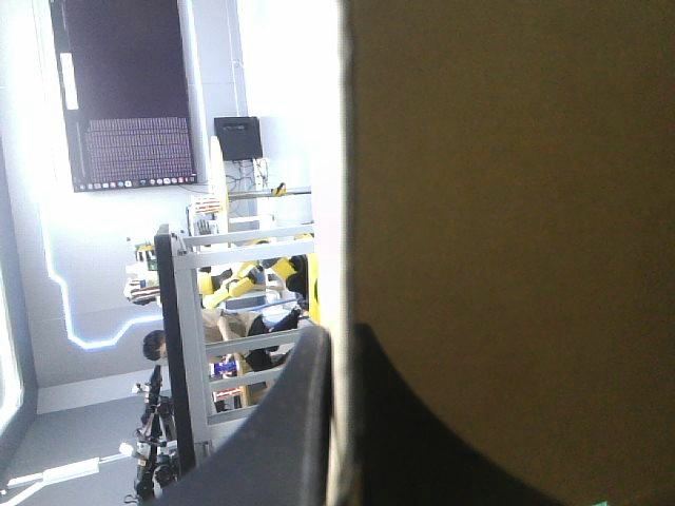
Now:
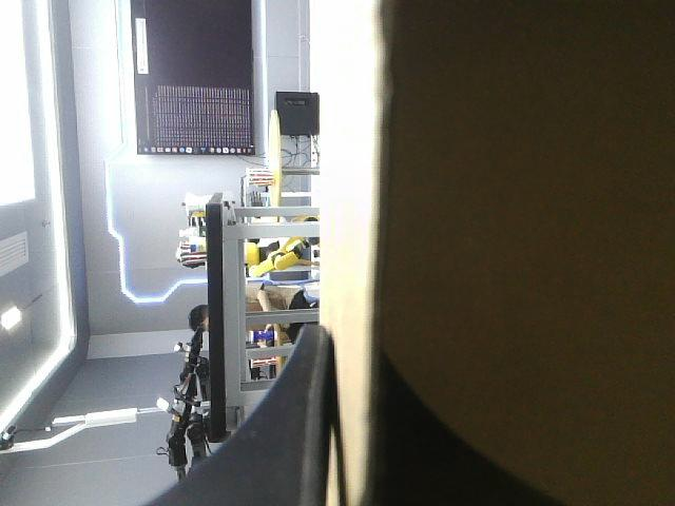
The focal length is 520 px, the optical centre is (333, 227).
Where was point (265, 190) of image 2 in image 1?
[212, 217]
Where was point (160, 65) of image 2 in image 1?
[91, 100]
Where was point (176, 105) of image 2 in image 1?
[111, 139]
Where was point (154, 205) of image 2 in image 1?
[96, 243]
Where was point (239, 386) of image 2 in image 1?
[206, 420]
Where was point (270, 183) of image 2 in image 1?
[217, 210]
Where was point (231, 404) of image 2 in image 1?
[199, 439]
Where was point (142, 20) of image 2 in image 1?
[68, 55]
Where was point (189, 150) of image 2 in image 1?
[128, 183]
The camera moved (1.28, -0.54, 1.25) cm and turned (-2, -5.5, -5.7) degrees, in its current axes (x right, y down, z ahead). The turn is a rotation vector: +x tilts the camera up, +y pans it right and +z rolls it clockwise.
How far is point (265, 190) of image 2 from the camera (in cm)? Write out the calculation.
Match in image 1: (212, 217)
Lens distortion: small
With the camera's turn undone = (212, 217) rotated by (2, 5.5, 5.7) degrees = (266, 190)
Disparity in x = 266 - 265 = 1 px, too small to triangulate
Depth ~ 595.9 cm
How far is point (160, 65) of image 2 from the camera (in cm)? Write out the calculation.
Match in image 1: (91, 100)
Lens distortion: small
With the camera's turn undone = (91, 100) rotated by (2, 5.5, 5.7) degrees = (161, 65)
Disparity in x = 161 - 160 = 1 px, too small to triangulate
Depth ~ 573.3 cm
